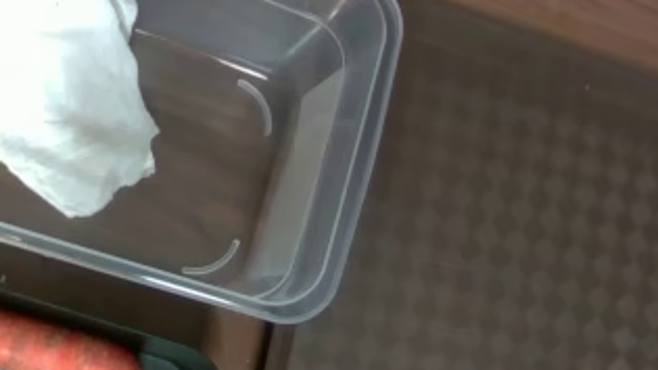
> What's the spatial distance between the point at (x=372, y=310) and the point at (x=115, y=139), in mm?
151
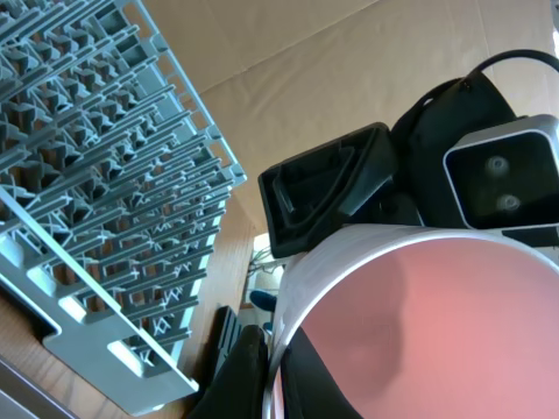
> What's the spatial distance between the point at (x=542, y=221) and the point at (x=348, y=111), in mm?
737
